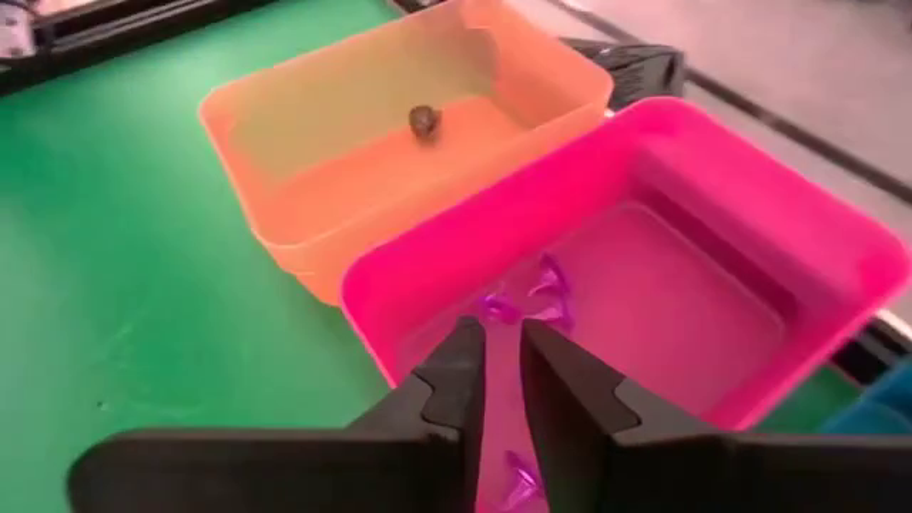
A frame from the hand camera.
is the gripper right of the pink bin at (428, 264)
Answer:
yep
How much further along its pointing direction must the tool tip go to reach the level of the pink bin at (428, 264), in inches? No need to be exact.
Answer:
4 in.
